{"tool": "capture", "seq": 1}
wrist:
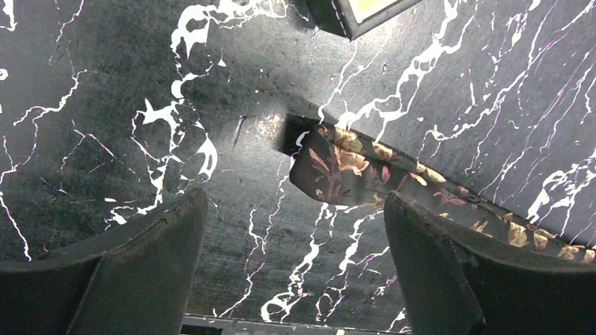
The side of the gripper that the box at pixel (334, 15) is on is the right.
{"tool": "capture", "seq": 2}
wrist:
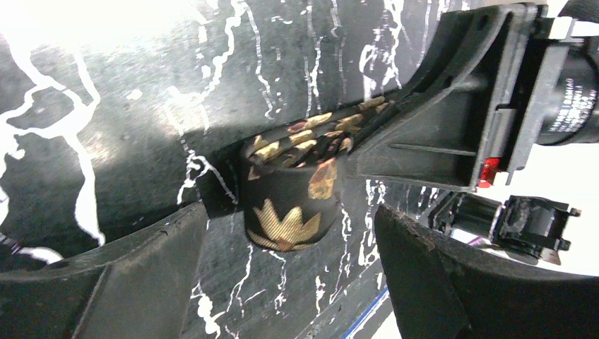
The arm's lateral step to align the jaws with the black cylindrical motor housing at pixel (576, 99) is 15.6 cm to the right.
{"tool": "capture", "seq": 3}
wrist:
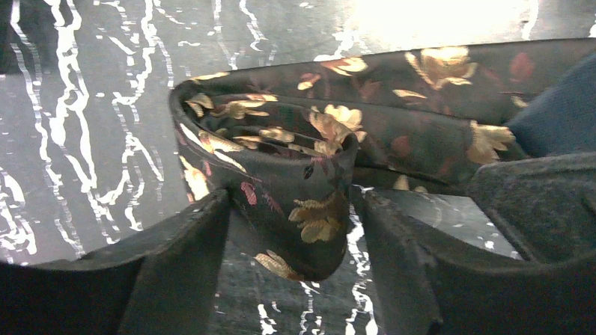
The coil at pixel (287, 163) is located 3.1 cm from the end effector's fingertips.
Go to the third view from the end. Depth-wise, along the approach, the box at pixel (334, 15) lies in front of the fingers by 5.8 cm.
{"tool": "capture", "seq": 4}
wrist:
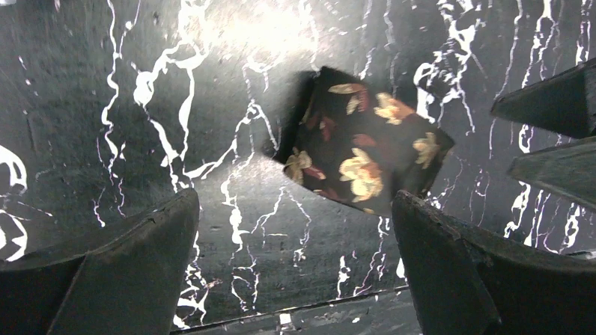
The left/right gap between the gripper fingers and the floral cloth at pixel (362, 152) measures 4.0 cm to the right.
